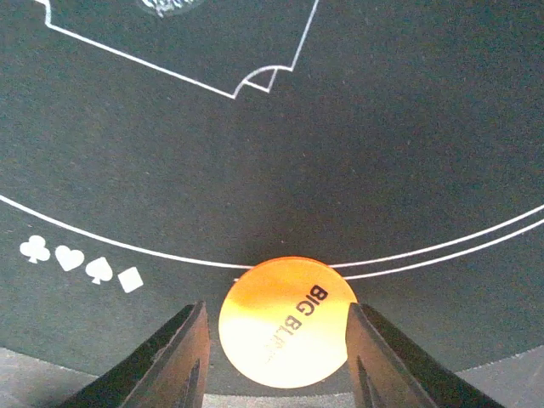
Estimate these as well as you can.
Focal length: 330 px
gap fingertips the orange disc:
2 cm
